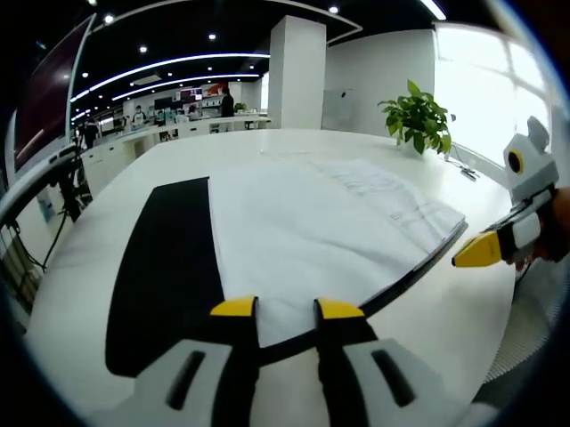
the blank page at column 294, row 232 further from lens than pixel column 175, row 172 no
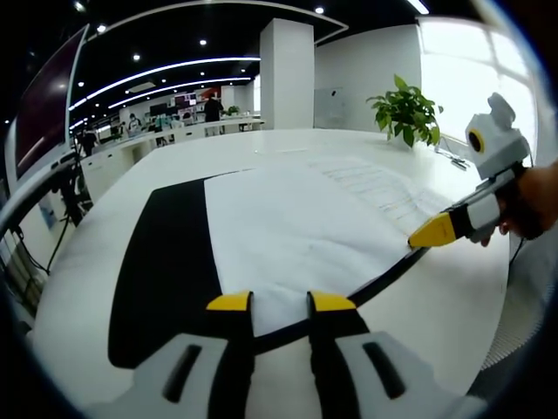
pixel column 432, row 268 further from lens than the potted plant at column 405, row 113 no
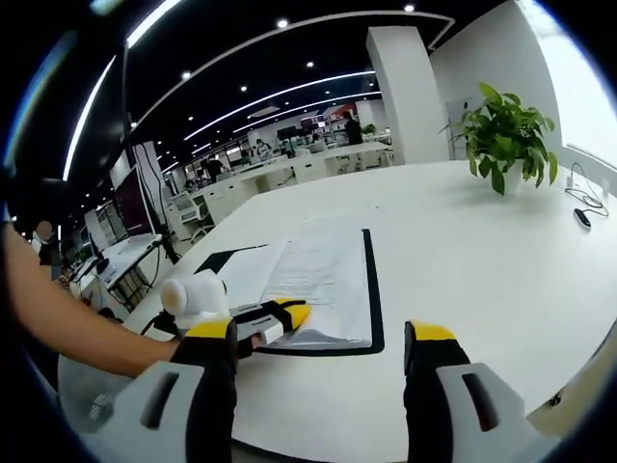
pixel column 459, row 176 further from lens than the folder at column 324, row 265 yes
